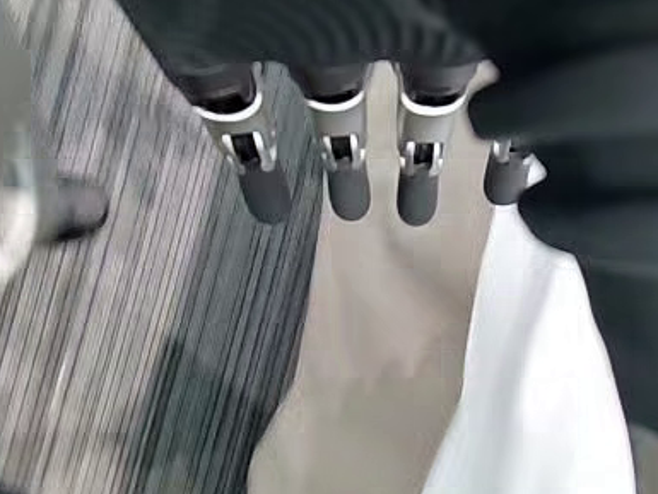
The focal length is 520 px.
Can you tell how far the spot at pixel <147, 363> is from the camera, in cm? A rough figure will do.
Roughly 62 cm from the viewpoint.
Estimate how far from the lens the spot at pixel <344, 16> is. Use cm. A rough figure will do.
7 cm.
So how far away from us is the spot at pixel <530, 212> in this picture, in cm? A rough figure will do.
It's about 7 cm away.
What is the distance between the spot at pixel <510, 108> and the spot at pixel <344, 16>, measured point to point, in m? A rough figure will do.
Around 0.03 m, point to point.
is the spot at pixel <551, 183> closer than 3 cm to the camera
No.
